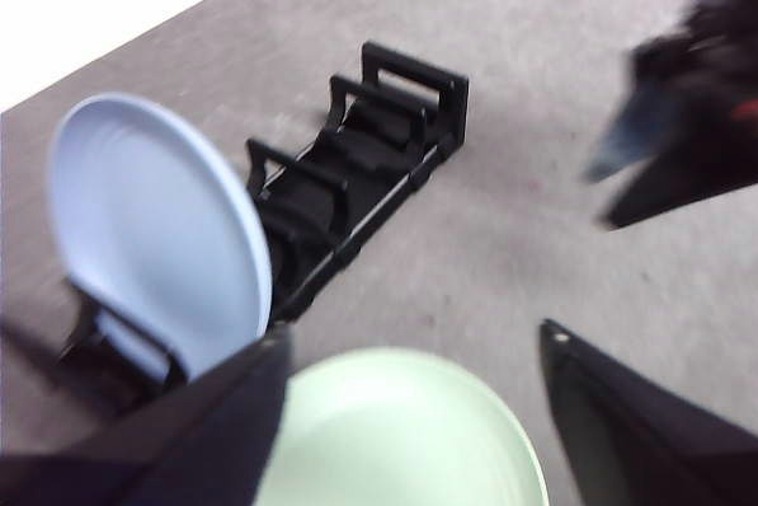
the green plate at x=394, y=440 distance (gripper tips)	277 millimetres.
